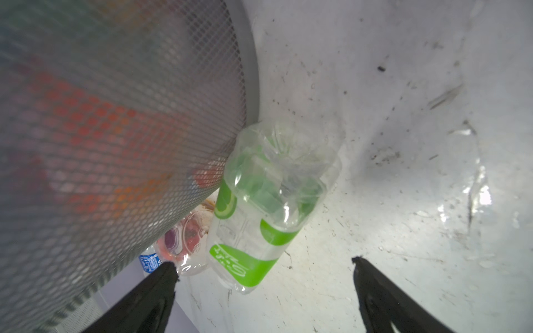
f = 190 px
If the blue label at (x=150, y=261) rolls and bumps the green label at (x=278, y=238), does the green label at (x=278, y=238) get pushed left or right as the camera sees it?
right
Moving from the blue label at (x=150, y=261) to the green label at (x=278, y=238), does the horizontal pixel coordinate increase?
yes
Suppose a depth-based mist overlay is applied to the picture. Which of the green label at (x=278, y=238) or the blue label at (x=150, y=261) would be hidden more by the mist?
the blue label
